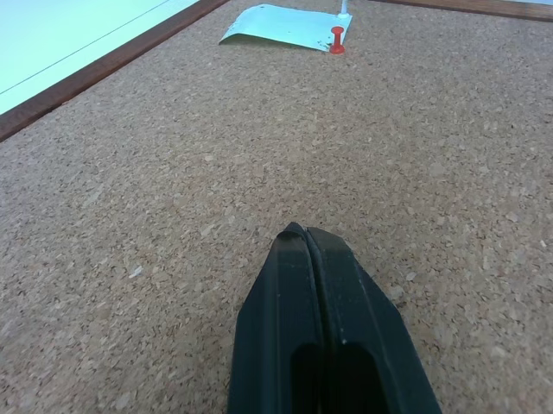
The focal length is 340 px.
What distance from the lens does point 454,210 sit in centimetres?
11.2

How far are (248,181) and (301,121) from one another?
0.134 ft

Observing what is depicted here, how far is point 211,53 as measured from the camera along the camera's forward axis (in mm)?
194

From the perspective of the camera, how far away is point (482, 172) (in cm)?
12.1

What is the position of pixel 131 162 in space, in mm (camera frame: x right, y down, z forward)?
(-59, -19, 139)

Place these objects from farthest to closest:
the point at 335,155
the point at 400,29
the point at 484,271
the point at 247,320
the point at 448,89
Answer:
1. the point at 400,29
2. the point at 448,89
3. the point at 335,155
4. the point at 484,271
5. the point at 247,320

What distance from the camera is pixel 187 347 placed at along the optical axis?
0.090 meters

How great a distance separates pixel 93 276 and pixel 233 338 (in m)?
0.050

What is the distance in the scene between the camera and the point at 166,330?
0.093 metres

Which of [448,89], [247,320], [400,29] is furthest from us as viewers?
[400,29]

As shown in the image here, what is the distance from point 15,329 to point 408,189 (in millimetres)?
130

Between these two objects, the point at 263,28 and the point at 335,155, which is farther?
the point at 263,28

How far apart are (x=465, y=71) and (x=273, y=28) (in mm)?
112

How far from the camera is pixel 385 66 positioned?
0.561ft

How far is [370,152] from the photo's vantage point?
0.132 meters

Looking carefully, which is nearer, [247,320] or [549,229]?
[247,320]

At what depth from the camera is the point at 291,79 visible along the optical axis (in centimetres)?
17.0

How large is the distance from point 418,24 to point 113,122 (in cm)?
17.9

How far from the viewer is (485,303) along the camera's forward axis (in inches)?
3.60

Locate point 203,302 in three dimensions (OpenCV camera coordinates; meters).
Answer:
(-0.021, 0.027, 0.098)

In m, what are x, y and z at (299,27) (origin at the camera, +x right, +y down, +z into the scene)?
(0.014, -0.111, 0.205)

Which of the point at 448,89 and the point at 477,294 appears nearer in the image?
the point at 477,294

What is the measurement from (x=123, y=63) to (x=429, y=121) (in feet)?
0.550
